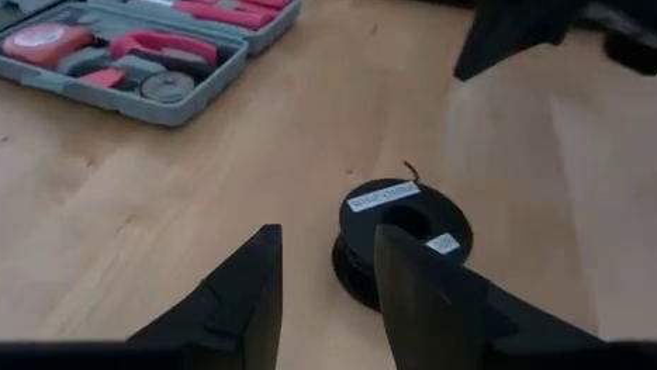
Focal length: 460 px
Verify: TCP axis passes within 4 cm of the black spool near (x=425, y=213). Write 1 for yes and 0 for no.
0
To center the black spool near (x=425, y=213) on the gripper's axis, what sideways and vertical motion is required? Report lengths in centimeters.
6.3 cm to the right, 5.0 cm down.
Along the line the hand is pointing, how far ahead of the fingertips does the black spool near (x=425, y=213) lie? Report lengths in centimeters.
About 12.1 cm.
